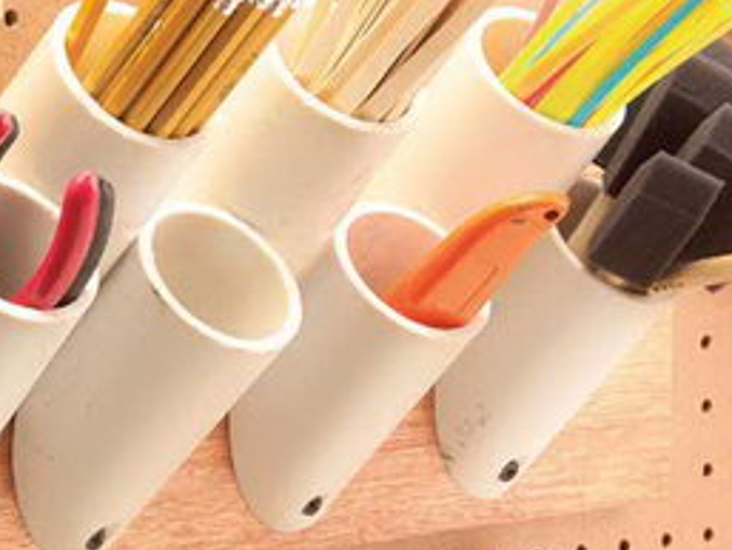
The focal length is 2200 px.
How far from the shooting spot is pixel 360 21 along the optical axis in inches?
30.3

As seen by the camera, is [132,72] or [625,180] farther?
[625,180]

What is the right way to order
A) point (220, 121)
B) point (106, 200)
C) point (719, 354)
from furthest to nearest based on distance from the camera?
point (719, 354)
point (220, 121)
point (106, 200)

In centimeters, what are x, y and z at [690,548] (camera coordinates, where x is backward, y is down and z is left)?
(-116, 14, -17)

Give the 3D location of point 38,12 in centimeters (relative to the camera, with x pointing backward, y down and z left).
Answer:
(-90, -11, 13)

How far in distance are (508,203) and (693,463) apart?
42 centimetres

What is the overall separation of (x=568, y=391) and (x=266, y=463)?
14cm

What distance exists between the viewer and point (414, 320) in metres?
0.82

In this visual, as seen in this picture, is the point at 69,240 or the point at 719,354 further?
the point at 719,354

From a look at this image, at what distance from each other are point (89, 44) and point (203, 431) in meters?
0.14

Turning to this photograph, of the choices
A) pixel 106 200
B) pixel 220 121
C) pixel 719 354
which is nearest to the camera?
pixel 106 200

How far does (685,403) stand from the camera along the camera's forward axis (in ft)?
3.74

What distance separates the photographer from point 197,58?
0.73 metres

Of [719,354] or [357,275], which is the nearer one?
[357,275]

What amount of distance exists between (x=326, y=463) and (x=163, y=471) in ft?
0.27

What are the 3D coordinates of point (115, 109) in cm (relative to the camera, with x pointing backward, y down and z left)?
(-75, -6, 9)

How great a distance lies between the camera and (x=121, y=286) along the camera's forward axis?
2.45 feet

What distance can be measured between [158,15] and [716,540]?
0.55m

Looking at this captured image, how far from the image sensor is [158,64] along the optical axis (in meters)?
0.74

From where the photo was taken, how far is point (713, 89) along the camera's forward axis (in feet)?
2.86

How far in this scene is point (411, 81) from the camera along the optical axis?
2.54 feet

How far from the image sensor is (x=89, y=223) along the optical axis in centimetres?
68

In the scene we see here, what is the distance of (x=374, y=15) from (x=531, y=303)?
17cm
